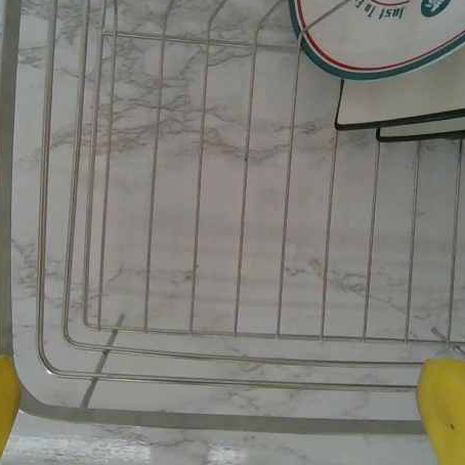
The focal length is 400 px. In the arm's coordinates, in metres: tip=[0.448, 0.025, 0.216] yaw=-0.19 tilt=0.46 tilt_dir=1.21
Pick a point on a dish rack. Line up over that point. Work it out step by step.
Dish rack: pixel (4, 178)
Going straight down, the gripper lands at: (197, 278)
Error right in the picture: about -0.089 m
Error up in the picture: about 0.058 m
Picture right, in the arm's axes = (cos(yaw), sin(yaw)) = (cos(-0.19), sin(-0.19)) = (0.982, -0.189)
Picture up, in the arm's axes = (-sin(yaw), cos(yaw)) = (0.189, 0.982)
Move = error right * picture right + error up * picture up = -0.089 * (0.982, -0.189) + 0.058 * (0.189, 0.982) = (-0.076, 0.074) m
Target = tip + move = (0.448, 0.025) + (-0.076, 0.074) = (0.372, 0.099) m
Distance to move = sqrt((-0.076)^2 + 0.074^2) = 0.106 m
Lined up to begin with (within 0.02 m)? 0.106 >= 0.02, so no
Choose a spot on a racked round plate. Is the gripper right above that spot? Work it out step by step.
Racked round plate: pixel (399, 13)
Going straight down, the gripper lands at: (197, 278)
Error right in the picture: about 0.109 m
Error up in the picture: about 0.153 m
Picture right, in the arm's axes = (cos(yaw), sin(yaw)) = (cos(-0.19), sin(-0.19)) = (0.982, -0.189)
Picture up, in the arm's axes = (-sin(yaw), cos(yaw)) = (0.189, 0.982)
Move = error right * picture right + error up * picture up = 0.109 * (0.982, -0.189) + 0.153 * (0.189, 0.982) = (0.136, 0.130) m
Target = tip + move = (0.448, 0.025) + (0.136, 0.130) = (0.584, 0.155) m
Distance to move = sqrt(0.136^2 + 0.130^2) = 0.188 m
Lined up (within 0.02 m)? 0.188 >= 0.02, so no
